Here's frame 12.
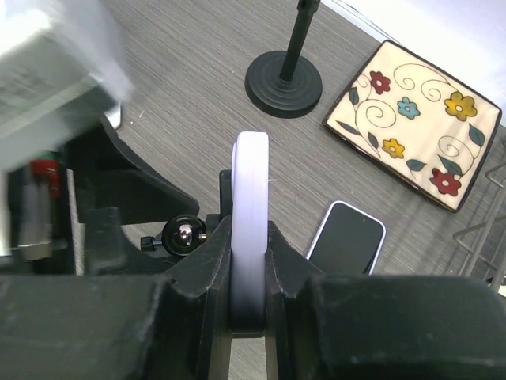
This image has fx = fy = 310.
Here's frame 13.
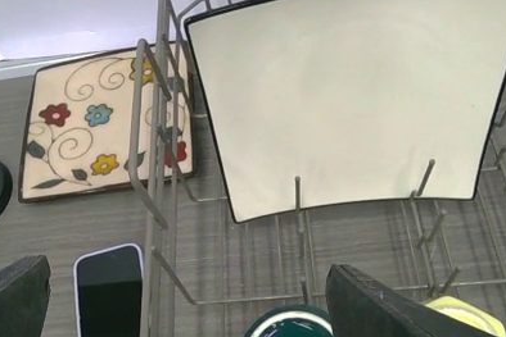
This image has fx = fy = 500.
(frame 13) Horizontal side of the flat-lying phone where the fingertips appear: right
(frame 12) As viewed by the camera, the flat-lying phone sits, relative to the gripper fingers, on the right.
